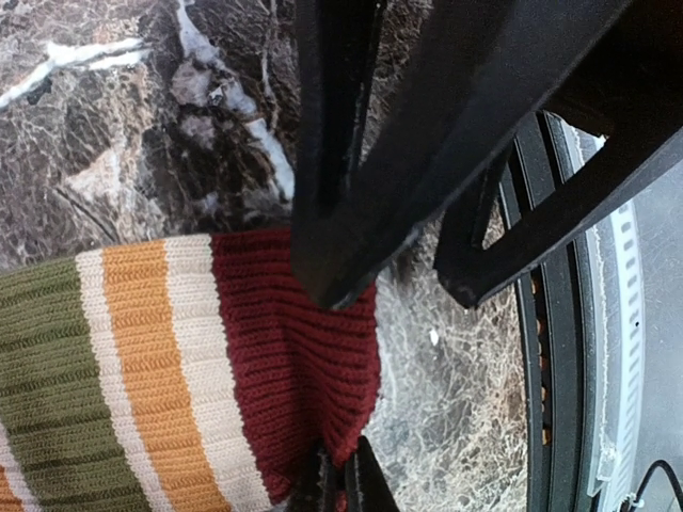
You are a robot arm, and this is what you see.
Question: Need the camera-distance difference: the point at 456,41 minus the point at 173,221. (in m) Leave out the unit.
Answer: -0.052

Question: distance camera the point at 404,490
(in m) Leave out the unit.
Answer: 0.108

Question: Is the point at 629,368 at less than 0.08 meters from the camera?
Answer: Nope.

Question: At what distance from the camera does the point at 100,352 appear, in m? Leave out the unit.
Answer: 0.069

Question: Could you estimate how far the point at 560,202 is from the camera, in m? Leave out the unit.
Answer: 0.069

